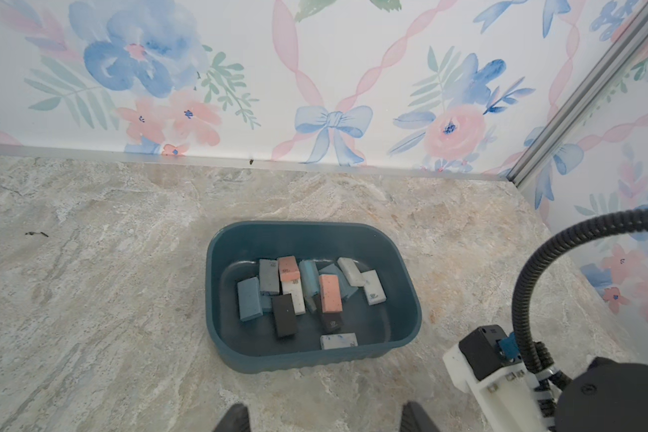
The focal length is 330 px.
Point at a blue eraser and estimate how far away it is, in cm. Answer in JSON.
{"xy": [250, 302], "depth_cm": 38.4}
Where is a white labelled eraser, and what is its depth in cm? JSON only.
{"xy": [346, 263], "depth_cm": 47.2}
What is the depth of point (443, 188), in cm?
69.2
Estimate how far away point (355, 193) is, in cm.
60.4
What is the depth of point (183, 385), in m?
0.340
